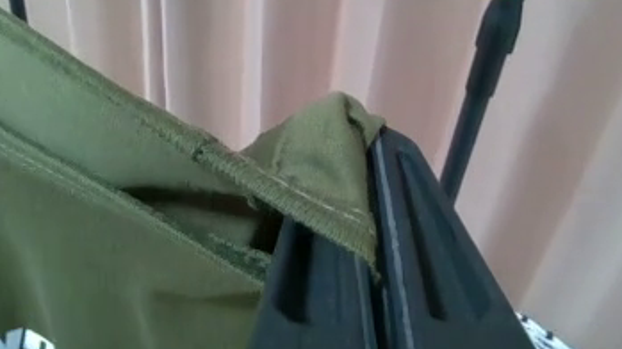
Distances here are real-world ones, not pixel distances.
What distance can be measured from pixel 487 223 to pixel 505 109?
197mm

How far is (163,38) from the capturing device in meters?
0.93

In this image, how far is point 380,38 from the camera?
779mm

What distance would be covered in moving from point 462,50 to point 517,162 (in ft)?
0.59

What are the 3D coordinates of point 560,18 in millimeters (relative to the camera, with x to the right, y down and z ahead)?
(290, -181, 661)

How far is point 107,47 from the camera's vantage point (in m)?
0.98

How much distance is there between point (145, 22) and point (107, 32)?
72mm

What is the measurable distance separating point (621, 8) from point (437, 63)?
0.22m

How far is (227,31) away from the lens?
0.88 m

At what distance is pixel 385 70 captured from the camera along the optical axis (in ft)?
2.65

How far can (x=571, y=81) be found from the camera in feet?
2.29

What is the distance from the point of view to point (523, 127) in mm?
763

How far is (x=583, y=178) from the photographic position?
76.4 cm

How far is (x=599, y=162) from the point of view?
74.4 cm

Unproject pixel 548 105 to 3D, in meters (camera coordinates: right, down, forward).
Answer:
(0.303, -0.088, 0.730)

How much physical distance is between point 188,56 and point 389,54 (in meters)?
0.33

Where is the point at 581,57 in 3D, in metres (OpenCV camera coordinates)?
(0.322, -0.138, 0.676)

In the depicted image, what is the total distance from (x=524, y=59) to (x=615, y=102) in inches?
4.69
